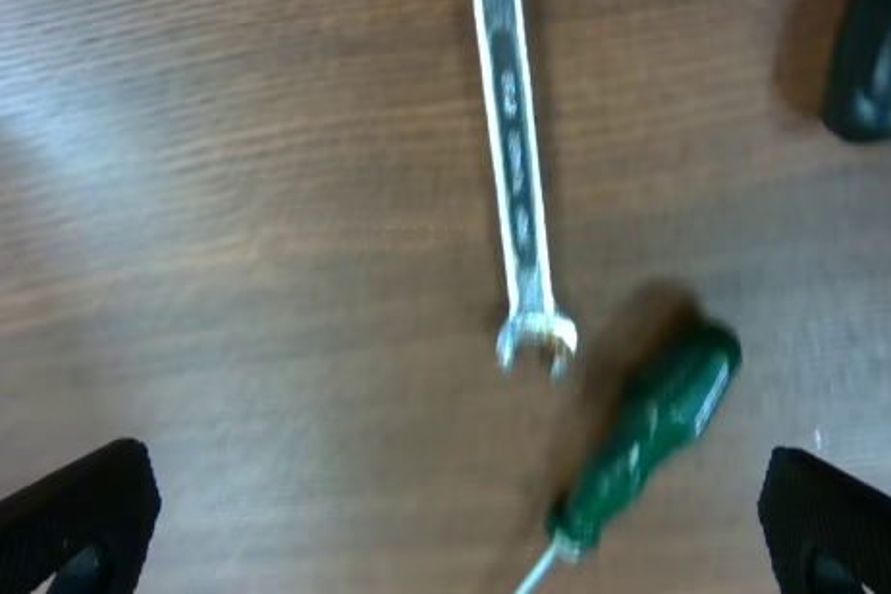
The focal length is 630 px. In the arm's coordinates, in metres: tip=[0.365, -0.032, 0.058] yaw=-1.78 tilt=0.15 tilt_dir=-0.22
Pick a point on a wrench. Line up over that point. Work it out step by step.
Wrench: at (537, 326)
Spot straight below the gripper: (457, 308)
Gap right in the picture ≈ 0.020 m
Gap up in the picture ≈ -0.004 m
Picture right, in the arm's axes = (cos(yaw), sin(yaw)) = (cos(-1.78), sin(-1.78)) = (-0.208, -0.978)
Picture up, in the arm's axes = (-sin(yaw), cos(yaw)) = (0.978, -0.208)
Move = gap right * picture right + gap up * picture up = 0.020 * (-0.208, -0.978) + (-0.004) * (0.978, -0.208) = (-0.008, -0.019) m
New position = tip + move = (0.365, -0.032) + (-0.008, -0.019) = (0.357, -0.051) m
Distance to move = sqrt((-0.008)^2 + (-0.019)^2) = 0.021 m
Lined up already (within 0.02 m)? 0.021 >= 0.02, so no
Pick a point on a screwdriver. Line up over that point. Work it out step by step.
Screwdriver: at (675, 394)
Spot straight below the gripper: (457, 308)
Gap right in the picture ≈ 0.052 m
Gap up in the picture ≈ -0.015 m
Picture right, in the arm's axes = (cos(yaw), sin(yaw)) = (cos(-1.78), sin(-1.78)) = (-0.208, -0.978)
Picture up, in the arm's axes = (-sin(yaw), cos(yaw)) = (0.978, -0.208)
Move = gap right * picture right + gap up * picture up = 0.052 * (-0.208, -0.978) + (-0.015) * (0.978, -0.208) = (-0.025, -0.048) m
New position = tip + move = (0.365, -0.032) + (-0.025, -0.048) = (0.340, -0.080) m
Distance to move = sqrt((-0.025)^2 + (-0.048)^2) = 0.054 m
Lined up already (within 0.02 m)? 0.054 >= 0.02, so no
